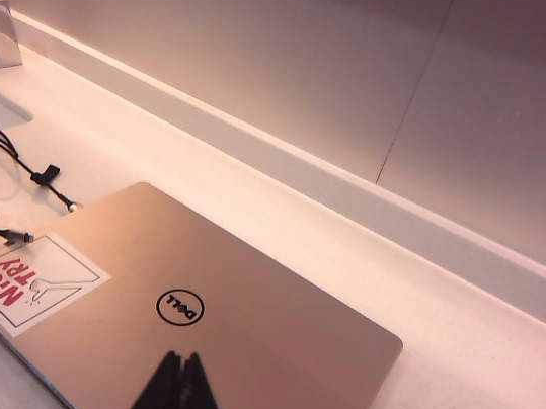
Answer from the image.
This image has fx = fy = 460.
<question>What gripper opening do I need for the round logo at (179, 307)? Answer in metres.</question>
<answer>0.040 m or so.</answer>
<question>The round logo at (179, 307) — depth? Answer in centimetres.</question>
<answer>Roughly 38.5 cm.</answer>
